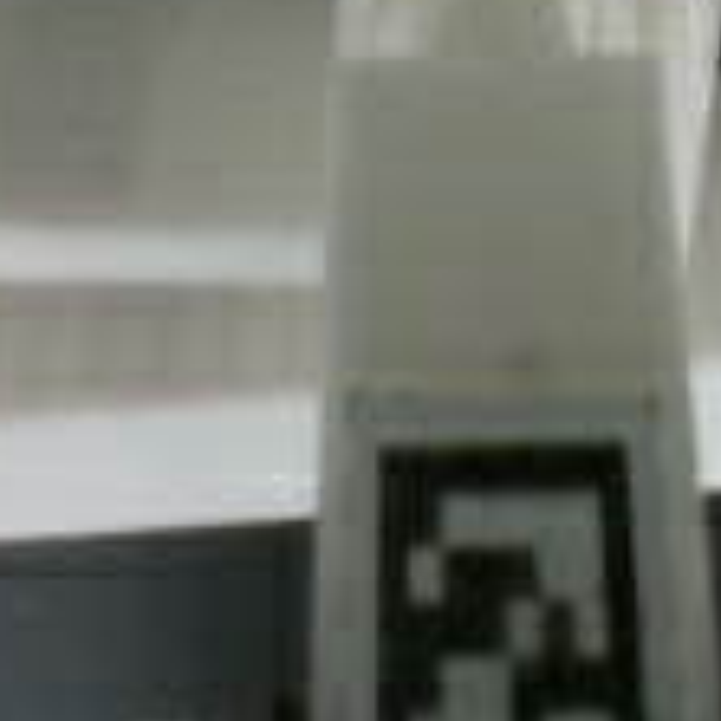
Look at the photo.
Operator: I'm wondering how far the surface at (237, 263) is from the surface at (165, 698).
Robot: Roughly 15.6 cm in a straight line.
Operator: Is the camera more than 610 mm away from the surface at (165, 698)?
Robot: No.
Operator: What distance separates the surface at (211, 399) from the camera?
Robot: 15.6 cm from the camera.
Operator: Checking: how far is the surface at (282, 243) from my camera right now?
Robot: Somewhere near 13.2 cm.
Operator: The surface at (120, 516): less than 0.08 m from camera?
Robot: No.
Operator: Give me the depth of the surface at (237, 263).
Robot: It's about 13.4 cm away.
